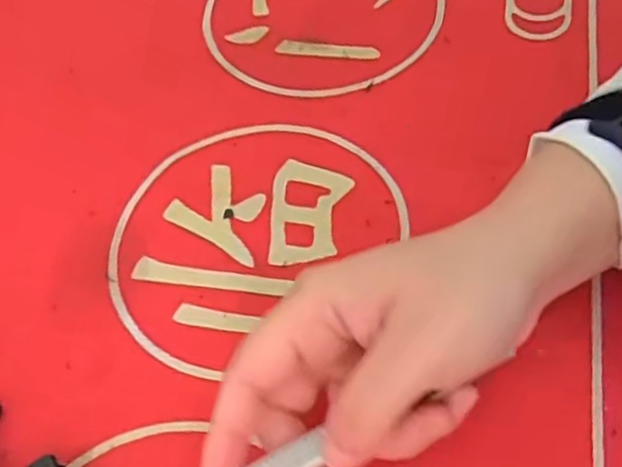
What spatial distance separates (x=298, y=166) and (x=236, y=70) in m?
0.083

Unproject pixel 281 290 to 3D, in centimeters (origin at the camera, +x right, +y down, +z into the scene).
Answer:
(-1.3, 2.7, 30.3)

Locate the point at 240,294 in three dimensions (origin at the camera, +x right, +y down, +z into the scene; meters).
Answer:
(-0.031, 0.029, 0.305)

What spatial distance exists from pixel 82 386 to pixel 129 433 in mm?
33

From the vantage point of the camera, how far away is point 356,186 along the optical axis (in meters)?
0.328

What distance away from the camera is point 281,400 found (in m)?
0.239

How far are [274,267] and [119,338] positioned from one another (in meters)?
0.075

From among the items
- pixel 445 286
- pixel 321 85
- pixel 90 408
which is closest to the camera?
pixel 445 286

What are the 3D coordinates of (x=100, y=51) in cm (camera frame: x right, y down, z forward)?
(-11.8, -10.2, 41.5)

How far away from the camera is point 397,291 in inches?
8.24

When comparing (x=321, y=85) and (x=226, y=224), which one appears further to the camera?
(x=321, y=85)

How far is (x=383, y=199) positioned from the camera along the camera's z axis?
12.65 inches

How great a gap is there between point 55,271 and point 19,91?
13.2 cm

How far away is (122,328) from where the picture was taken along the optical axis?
0.306 m

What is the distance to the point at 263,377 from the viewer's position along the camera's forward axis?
0.727 feet

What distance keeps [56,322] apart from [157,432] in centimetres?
7.6

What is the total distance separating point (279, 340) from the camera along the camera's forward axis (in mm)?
219

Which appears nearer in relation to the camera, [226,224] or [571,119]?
[571,119]

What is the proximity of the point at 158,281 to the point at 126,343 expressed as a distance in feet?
0.109

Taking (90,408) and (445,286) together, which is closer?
(445,286)

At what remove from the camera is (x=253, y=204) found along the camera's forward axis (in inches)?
13.18

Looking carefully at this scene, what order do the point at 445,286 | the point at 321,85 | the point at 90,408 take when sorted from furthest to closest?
1. the point at 321,85
2. the point at 90,408
3. the point at 445,286

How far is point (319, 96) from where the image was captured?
0.374 meters
